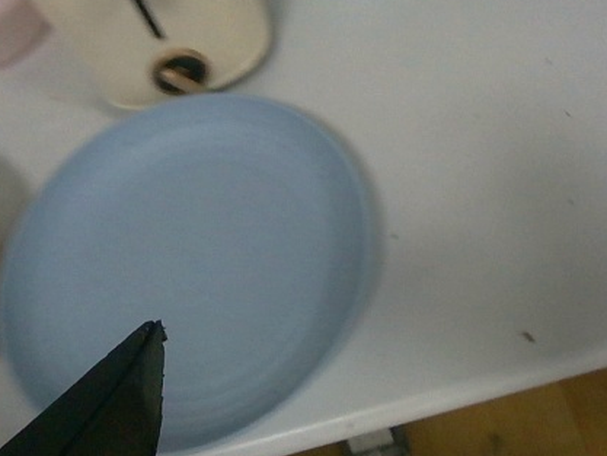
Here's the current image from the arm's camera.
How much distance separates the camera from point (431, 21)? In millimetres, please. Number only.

427

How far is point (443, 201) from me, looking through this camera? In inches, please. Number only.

14.1

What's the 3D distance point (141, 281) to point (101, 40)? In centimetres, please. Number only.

15.2

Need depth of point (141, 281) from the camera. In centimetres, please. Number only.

36.7

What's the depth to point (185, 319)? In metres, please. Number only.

0.349

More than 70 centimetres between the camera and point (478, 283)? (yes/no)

no

